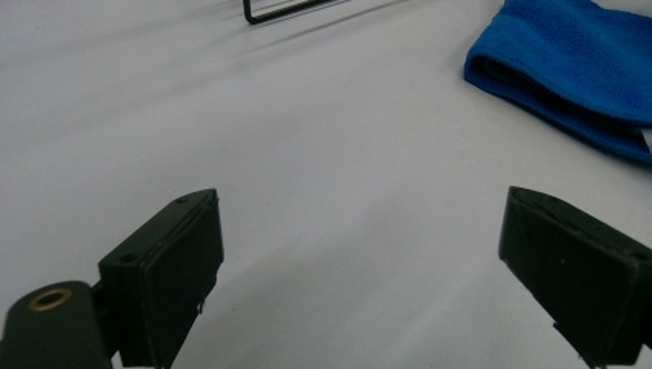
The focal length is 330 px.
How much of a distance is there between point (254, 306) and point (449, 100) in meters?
0.161

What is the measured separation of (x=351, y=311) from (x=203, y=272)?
0.064m

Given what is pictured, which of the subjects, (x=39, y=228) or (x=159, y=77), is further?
(x=159, y=77)

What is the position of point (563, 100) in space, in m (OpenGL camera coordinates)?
(0.144, 0.051, -0.201)

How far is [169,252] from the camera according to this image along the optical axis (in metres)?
0.068

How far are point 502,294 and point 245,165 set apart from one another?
0.409 feet

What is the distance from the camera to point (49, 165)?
5.71 inches

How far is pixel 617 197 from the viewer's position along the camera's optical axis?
0.173 m

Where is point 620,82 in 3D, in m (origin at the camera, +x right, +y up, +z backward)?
(0.181, 0.063, -0.205)

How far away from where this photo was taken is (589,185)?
6.92 inches

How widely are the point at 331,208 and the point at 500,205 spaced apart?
0.273ft

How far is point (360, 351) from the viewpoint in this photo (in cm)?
11.8

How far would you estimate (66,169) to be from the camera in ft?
0.475

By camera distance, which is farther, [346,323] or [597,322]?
[346,323]

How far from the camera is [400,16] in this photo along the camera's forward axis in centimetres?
25.2

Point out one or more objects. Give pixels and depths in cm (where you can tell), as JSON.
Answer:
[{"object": "rack", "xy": [285, 8]}, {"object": "towel", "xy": [574, 69], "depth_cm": 21.1}]

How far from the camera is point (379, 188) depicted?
6.25 inches
